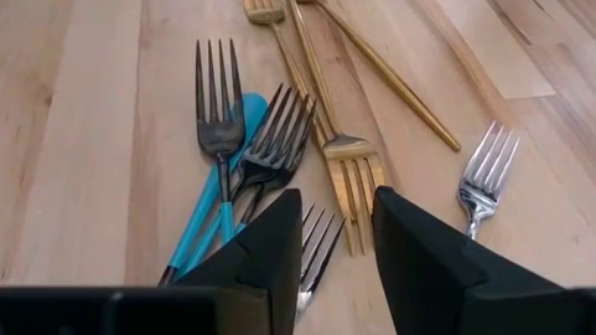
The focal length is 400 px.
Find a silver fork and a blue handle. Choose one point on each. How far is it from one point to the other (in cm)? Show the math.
Silver fork: pixel (486, 173), depth ≈ 22.4 cm
Blue handle: pixel (254, 104), depth ≈ 23.3 cm
Difference in the image plane ≈ 13.6 cm
Depth difference = 23.3 - 22.4 = 0.9 cm
Distance = sqrt(difference in the image plane^2 + depth difference^2) = sqrt(13.6^2 + 0.9^2) = 13.6 cm
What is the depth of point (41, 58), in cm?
24.6
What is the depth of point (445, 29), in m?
0.304
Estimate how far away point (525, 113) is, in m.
0.257
